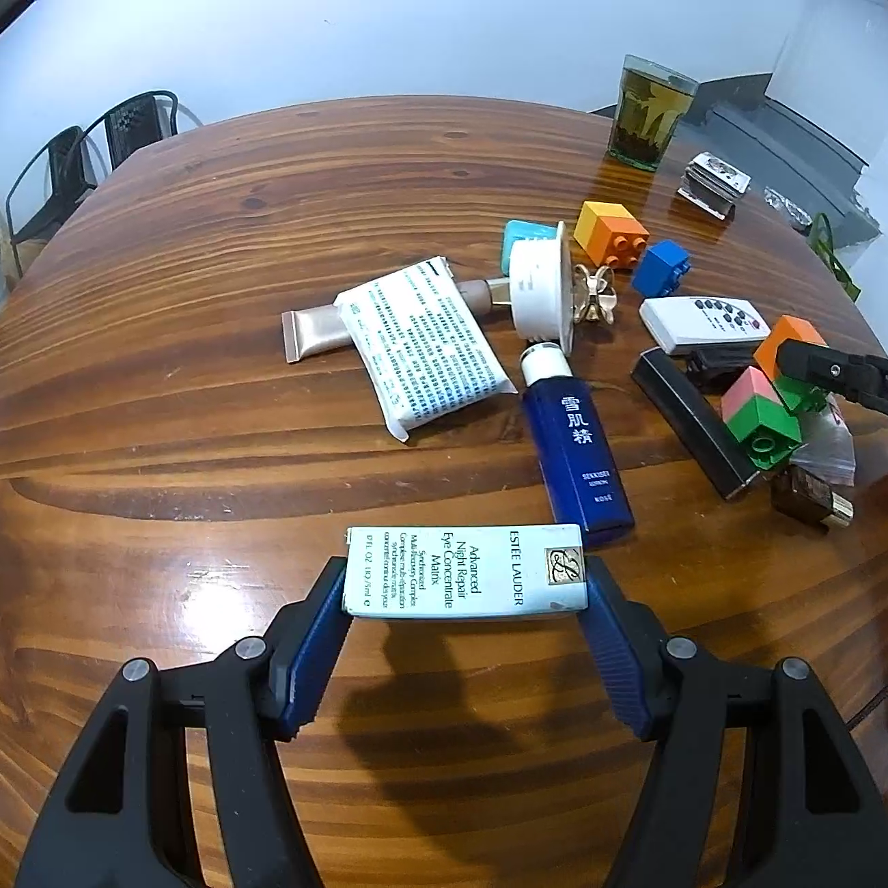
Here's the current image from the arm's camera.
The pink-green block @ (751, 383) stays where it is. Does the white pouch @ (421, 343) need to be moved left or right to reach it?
right
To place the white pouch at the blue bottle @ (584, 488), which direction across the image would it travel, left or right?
right
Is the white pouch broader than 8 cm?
no
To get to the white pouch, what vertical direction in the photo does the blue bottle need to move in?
up
